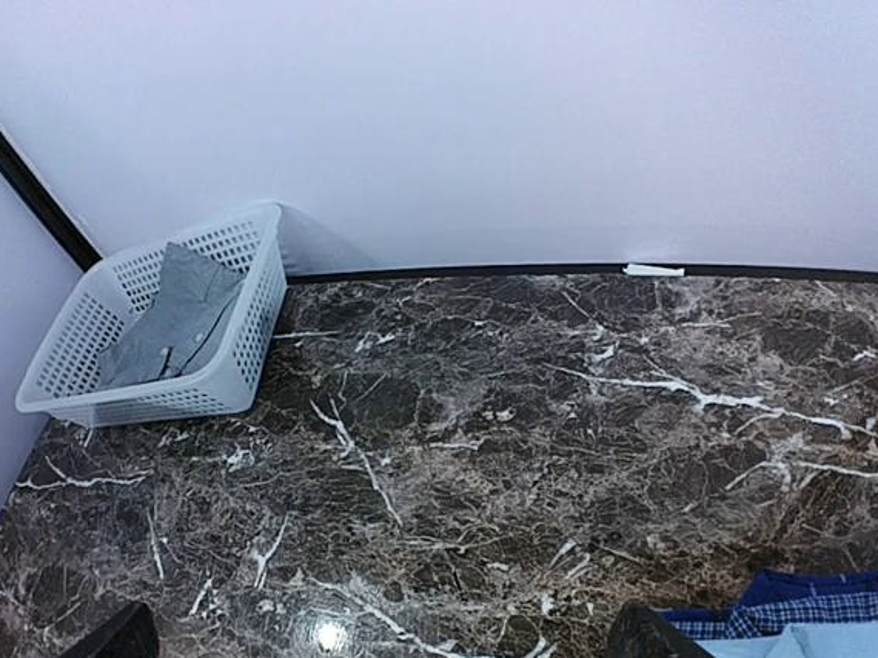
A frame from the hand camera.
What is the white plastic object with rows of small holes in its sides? It is a plastic basket.
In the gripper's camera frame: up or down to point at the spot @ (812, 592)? Down
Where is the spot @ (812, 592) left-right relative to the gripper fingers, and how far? 274 mm right
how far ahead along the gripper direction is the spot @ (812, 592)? ~93 mm
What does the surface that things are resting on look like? It is a dark brown, marble-patterned surface with white veins.
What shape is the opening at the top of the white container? It is roughly rectangular with rounded corners.
